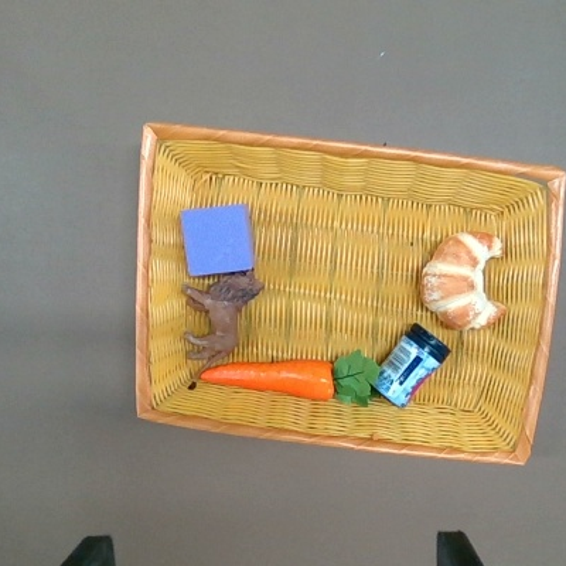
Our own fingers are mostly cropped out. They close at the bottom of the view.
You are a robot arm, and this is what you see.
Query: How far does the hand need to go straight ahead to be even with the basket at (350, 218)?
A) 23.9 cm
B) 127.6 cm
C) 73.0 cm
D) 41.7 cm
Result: D) 41.7 cm
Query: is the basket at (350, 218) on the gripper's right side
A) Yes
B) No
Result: A) Yes
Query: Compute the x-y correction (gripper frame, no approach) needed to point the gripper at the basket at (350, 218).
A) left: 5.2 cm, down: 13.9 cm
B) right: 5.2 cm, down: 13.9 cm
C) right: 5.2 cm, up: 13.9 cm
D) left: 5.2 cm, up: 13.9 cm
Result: C) right: 5.2 cm, up: 13.9 cm
